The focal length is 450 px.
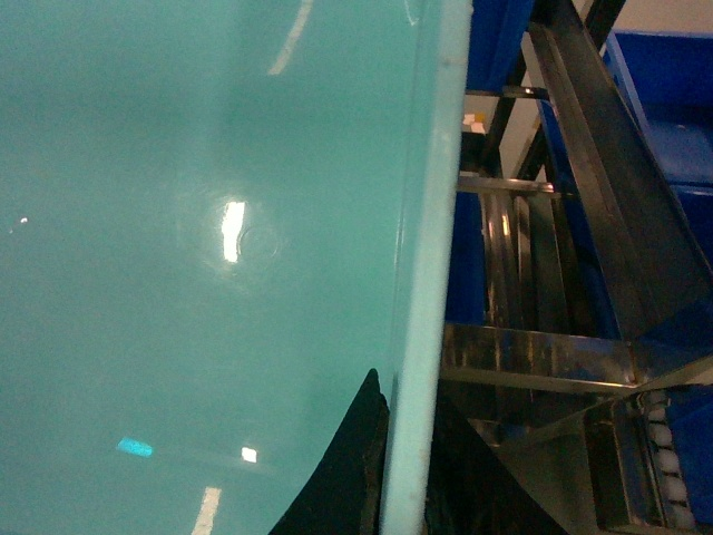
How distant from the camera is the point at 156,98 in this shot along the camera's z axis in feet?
0.556

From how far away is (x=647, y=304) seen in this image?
0.356 m

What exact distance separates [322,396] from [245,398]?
0.088 ft

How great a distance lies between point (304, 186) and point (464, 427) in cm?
10.7

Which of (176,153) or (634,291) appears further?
(634,291)

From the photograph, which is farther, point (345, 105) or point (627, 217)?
point (627, 217)

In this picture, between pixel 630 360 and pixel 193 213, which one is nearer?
pixel 193 213

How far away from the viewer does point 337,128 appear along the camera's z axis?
0.527 ft

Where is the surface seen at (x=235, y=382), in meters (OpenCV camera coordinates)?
(-0.045, 0.037, 0.155)

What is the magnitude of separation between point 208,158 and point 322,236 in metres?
0.052

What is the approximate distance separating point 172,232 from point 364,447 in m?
0.124

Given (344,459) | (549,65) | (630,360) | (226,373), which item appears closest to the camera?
(344,459)

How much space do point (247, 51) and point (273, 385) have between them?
0.122 meters

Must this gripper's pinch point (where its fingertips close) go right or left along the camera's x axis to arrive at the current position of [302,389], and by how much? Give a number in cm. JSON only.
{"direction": "left", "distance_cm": 3.1}

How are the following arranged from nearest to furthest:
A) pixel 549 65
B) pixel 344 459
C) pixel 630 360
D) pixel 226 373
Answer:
1. pixel 344 459
2. pixel 226 373
3. pixel 630 360
4. pixel 549 65

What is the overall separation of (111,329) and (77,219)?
46mm

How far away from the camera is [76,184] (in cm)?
17.4

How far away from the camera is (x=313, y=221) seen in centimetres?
15.9

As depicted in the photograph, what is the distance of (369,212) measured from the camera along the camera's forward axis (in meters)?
0.163

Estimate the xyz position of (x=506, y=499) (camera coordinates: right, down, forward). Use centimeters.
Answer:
(2.1, 3.3, 6.6)

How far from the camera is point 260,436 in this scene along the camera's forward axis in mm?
151

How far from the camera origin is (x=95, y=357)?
0.536ft

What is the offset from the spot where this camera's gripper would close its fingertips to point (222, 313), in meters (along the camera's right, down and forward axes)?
(-0.060, -0.010, 0.058)

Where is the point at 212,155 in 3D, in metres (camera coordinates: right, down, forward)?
(-0.057, -0.045, 0.165)

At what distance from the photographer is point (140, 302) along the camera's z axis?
0.164 m

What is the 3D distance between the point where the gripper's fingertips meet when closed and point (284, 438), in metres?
0.068

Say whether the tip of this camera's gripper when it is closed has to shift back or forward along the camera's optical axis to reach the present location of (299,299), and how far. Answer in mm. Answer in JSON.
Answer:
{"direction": "forward", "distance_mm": 56}
